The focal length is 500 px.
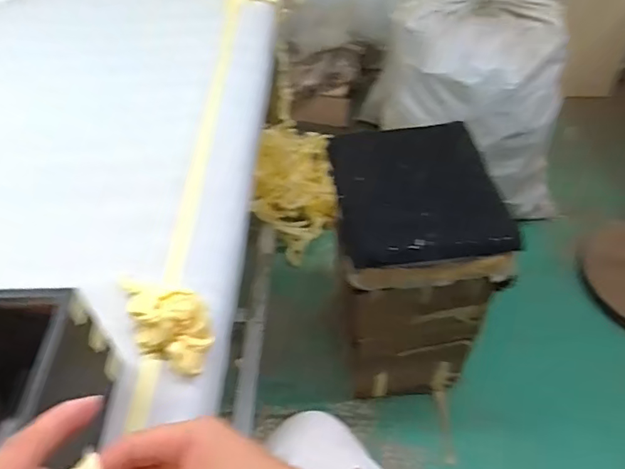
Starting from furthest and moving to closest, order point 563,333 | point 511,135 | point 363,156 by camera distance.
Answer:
1. point 563,333
2. point 511,135
3. point 363,156

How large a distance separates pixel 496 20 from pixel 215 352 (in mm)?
1110

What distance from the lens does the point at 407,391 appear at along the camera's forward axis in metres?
1.197

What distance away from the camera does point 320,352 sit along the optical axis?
136.7 cm

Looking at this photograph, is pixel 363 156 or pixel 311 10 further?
pixel 311 10

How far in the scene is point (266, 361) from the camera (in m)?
1.411

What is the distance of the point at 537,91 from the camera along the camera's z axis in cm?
124.0

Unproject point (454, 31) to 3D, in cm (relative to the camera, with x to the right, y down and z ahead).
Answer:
(35.9, -51.4, 127.7)

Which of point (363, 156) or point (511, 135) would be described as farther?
point (511, 135)

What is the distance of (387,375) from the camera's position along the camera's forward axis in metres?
1.149

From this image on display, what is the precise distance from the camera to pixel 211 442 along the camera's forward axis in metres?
0.271

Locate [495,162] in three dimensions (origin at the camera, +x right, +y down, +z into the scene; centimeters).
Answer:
(47.3, -18.7, 130.5)

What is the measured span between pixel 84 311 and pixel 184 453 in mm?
212

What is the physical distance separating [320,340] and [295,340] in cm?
7.6

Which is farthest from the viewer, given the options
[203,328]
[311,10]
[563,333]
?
[311,10]

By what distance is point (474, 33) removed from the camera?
1.257 meters

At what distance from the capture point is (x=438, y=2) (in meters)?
1.326

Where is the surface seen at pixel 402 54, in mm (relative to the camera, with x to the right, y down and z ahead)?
(234, -470, 1317)

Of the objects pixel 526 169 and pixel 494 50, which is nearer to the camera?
pixel 494 50

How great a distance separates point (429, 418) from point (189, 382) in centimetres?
84.6

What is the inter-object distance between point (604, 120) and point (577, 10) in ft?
1.438

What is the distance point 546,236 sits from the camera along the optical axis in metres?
1.526

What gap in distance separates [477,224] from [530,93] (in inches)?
23.79
